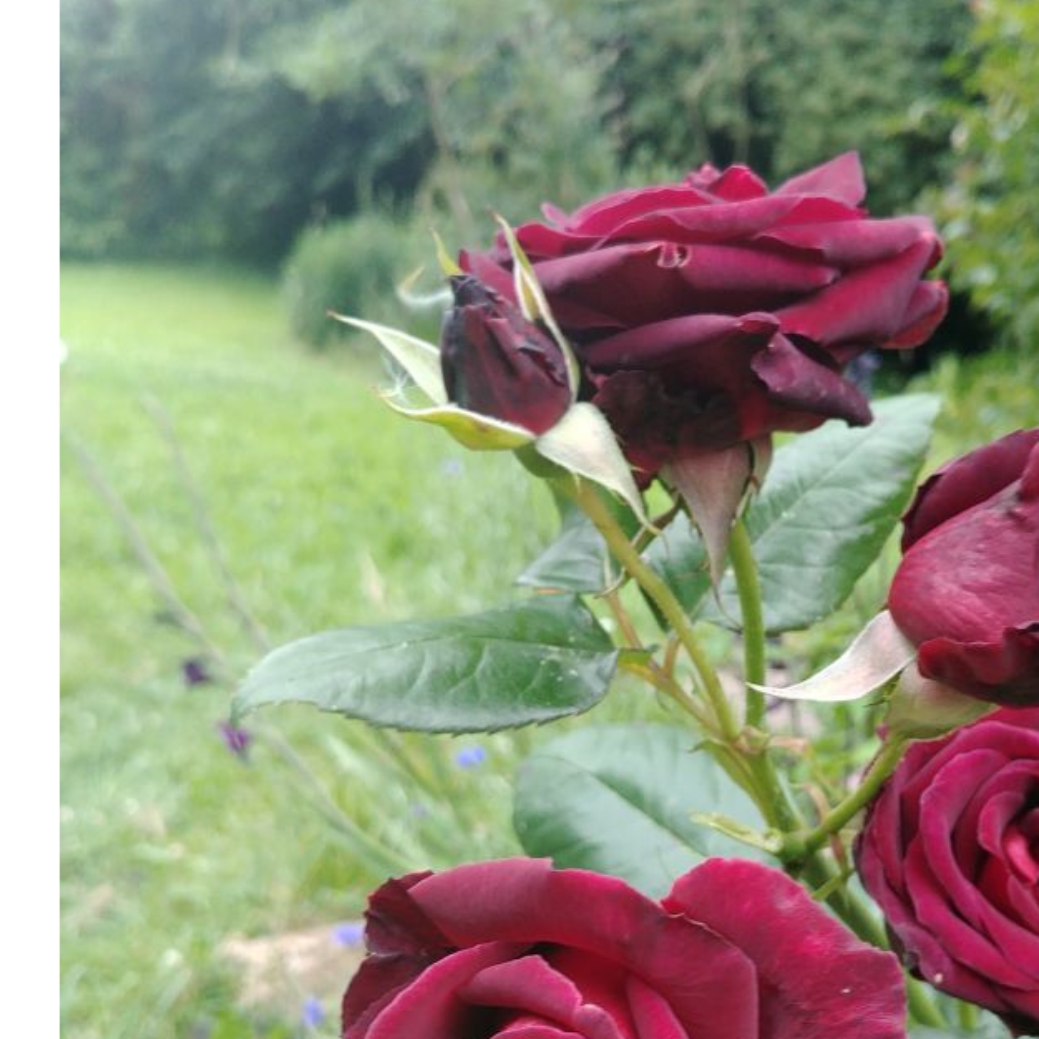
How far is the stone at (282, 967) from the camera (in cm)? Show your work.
Endpoints: (219, 953), (363, 953)
Physical size ≈ 19.8 cm
Size in pixels = 363 - 219 = 144 px
Focal length ≈ 1300 px
Distance from the camera = focal length * physical size / size in pixels = 1300 * 19.8 / 144 = 178.8 cm
